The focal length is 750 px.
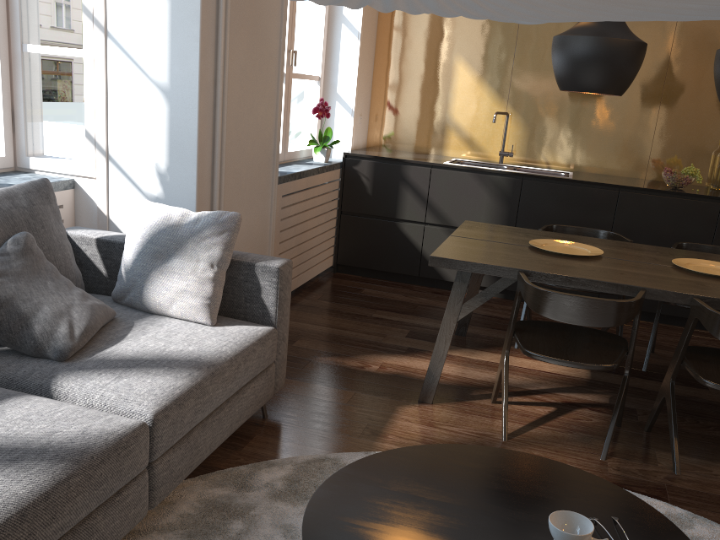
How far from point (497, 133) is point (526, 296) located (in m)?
3.04

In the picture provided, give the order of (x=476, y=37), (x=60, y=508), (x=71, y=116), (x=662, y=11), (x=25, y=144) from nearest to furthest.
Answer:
(x=662, y=11), (x=60, y=508), (x=25, y=144), (x=476, y=37), (x=71, y=116)

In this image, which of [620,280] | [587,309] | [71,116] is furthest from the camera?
[71,116]

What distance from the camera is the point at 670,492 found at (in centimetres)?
275

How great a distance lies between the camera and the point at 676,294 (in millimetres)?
2983

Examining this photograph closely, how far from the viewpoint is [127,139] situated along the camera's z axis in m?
3.43

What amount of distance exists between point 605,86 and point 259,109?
1.71 m

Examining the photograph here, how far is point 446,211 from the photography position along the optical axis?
207 inches

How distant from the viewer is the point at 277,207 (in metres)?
4.33

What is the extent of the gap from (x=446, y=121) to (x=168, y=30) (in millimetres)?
2965

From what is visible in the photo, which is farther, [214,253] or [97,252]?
[97,252]

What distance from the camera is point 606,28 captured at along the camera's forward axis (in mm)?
3271

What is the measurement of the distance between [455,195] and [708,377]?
2.62 metres

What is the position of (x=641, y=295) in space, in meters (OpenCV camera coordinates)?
(1.10, 0.10, 2.90)

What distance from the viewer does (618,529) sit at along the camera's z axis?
160cm

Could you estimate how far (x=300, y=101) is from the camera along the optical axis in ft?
58.9

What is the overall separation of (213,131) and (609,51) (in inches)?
69.4

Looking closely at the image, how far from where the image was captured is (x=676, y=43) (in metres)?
5.30

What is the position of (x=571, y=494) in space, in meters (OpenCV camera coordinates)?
(0.50, 0.53, 1.73)

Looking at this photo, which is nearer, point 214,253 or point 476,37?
point 214,253

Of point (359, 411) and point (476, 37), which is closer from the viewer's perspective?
point (359, 411)

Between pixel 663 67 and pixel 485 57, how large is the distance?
49.2 inches

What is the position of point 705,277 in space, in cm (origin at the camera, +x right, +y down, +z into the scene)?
(154, 3, 332)
